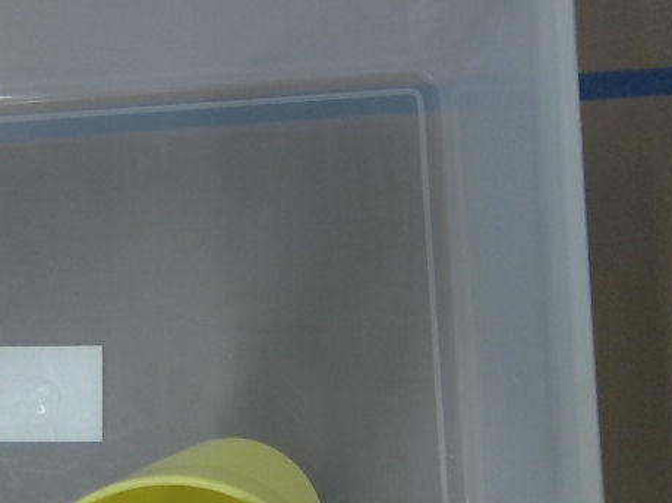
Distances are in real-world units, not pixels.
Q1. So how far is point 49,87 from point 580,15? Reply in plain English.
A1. A straight line from point 49,87 to point 580,15 would be 19.5 cm long.

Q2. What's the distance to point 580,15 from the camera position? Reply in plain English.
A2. From where the picture was taken, point 580,15 is about 25.7 cm away.

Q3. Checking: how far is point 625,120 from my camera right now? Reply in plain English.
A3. The photo places point 625,120 at a depth of 25.6 cm.

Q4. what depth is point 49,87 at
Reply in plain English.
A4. Point 49,87 sits 24.0 cm from the camera.

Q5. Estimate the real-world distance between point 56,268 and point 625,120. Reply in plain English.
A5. The distance of point 56,268 from point 625,120 is about 21.6 cm.

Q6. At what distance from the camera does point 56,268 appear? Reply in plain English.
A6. Point 56,268 appears at a camera distance of 24.6 cm.

